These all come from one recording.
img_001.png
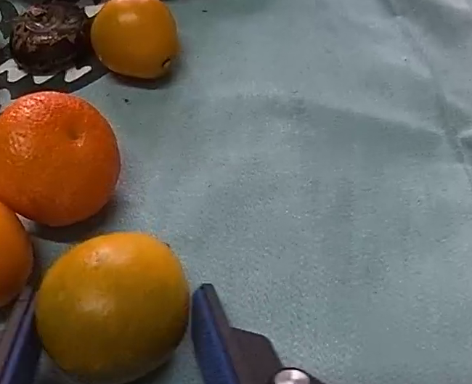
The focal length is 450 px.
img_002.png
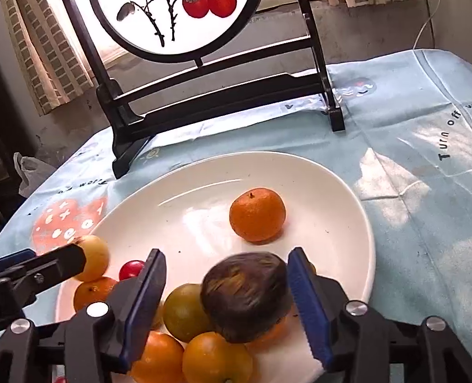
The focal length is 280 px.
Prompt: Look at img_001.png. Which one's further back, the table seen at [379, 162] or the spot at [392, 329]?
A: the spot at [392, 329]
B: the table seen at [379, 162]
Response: B

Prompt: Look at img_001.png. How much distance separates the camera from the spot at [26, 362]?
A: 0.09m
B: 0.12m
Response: A

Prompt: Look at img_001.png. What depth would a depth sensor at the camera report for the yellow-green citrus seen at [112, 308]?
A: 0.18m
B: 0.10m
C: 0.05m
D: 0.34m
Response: B

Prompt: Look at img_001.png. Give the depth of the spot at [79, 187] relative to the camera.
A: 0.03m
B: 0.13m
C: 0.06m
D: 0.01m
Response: B

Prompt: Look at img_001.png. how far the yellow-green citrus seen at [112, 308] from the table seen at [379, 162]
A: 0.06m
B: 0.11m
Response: B

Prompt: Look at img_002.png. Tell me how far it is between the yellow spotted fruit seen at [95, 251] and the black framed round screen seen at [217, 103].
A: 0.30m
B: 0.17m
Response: A

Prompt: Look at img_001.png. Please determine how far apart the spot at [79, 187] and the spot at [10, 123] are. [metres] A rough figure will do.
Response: 0.03m.

